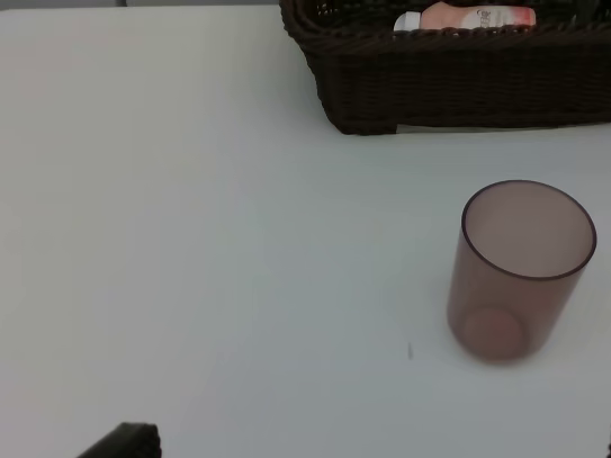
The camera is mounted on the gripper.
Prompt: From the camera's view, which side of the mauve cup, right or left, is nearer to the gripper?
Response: left

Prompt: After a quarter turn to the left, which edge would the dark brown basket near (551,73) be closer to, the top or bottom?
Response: top

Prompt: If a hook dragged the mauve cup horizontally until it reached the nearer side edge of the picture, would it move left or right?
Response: right

